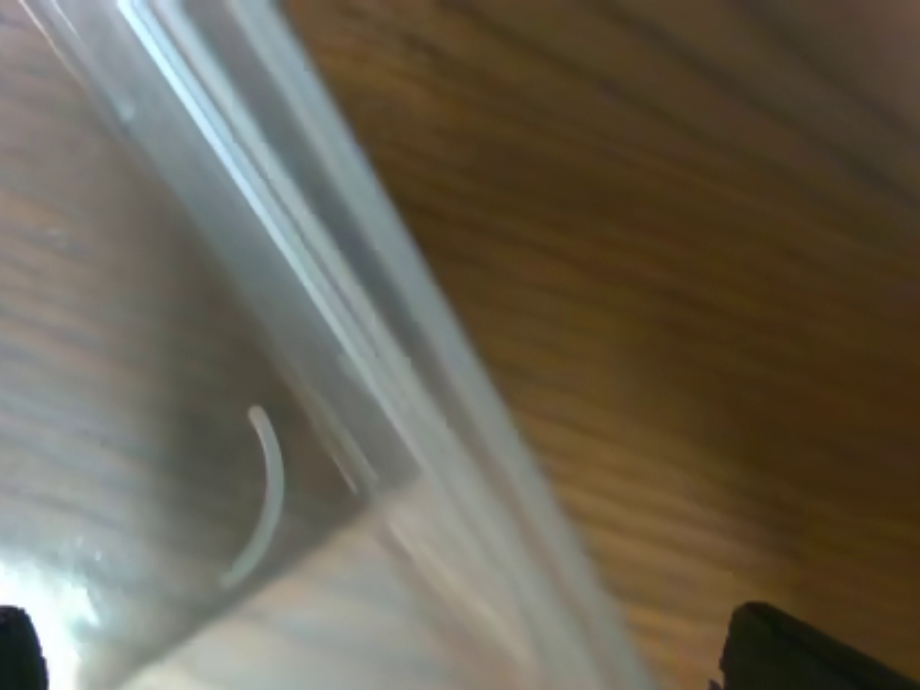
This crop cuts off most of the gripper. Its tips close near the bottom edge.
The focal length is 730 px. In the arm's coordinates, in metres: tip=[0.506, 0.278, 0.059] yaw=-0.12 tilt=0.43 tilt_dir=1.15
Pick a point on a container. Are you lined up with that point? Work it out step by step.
Container: at (74, 382)
Going straight down, the gripper lands at: (329, 550)
Gap right in the picture ≈ -0.053 m
Gap up in the picture ≈ 0.036 m
Picture right, in the arm's axes = (cos(yaw), sin(yaw)) = (cos(-0.12), sin(-0.12)) = (0.993, -0.120)
Picture up, in the arm's axes = (-sin(yaw), cos(yaw)) = (0.120, 0.993)
Move = gap right × picture right + gap up × picture up = -0.053 × (0.993, -0.120) + 0.036 × (0.120, 0.993) = (-0.048, 0.042) m
New position = tip + move = (0.506, 0.278) + (-0.048, 0.042) = (0.458, 0.320) m
Distance to move = √((-0.048)² + 0.042²) = 0.064 m
Lined up (within 0.02 m)? 0.064 ≥ 0.02, so no
